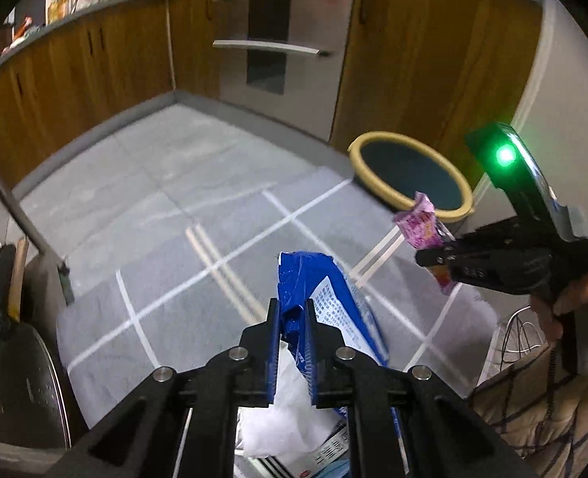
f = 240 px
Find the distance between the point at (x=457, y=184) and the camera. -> The camera is 416 mm from the point at (x=457, y=184).
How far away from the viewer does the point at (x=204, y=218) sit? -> The camera is 626 mm from the point at (x=204, y=218).
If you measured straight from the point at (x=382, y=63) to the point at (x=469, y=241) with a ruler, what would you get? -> Straight line: 493 mm.
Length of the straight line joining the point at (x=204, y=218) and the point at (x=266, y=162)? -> Around 312 mm.
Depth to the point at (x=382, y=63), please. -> Roughly 441 mm from the viewpoint.
